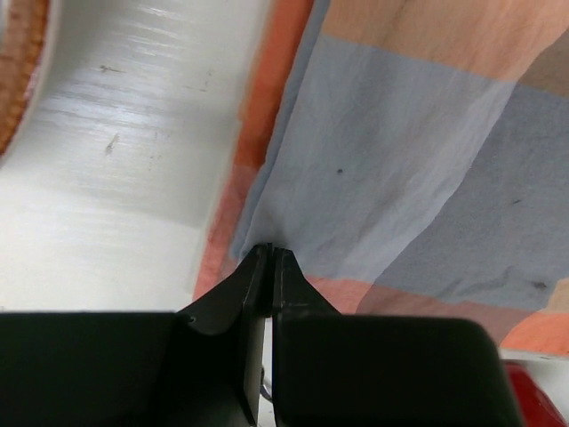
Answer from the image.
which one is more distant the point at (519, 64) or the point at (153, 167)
The point at (153, 167)

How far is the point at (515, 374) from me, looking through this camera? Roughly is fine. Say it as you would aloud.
Twenty-seven centimetres

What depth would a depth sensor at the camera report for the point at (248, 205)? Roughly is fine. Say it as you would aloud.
Thirteen centimetres

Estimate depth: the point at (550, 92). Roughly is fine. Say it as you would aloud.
Eleven centimetres

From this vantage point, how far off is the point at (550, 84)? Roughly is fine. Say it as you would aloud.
Eleven centimetres

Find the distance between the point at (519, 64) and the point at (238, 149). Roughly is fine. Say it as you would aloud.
Nine centimetres

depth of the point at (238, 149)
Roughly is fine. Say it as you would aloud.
Twelve centimetres

